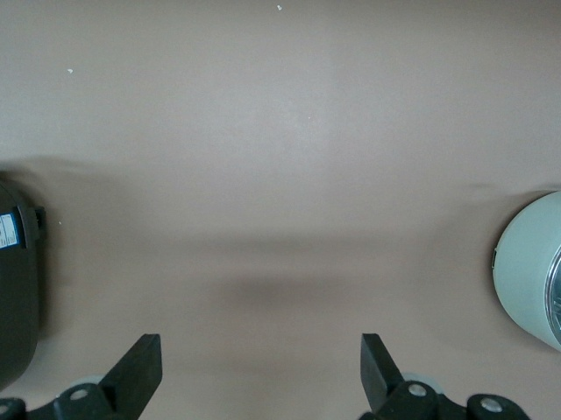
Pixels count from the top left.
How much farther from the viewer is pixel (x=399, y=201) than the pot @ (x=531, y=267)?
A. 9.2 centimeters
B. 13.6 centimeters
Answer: A.
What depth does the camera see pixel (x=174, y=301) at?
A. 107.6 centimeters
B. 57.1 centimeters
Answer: B.
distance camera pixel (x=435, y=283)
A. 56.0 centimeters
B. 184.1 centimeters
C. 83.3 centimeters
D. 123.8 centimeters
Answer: A.
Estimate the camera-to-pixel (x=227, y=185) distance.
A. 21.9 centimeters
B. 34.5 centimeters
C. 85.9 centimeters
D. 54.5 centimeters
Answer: D.
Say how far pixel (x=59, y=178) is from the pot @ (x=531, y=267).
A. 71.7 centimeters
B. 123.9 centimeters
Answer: A.
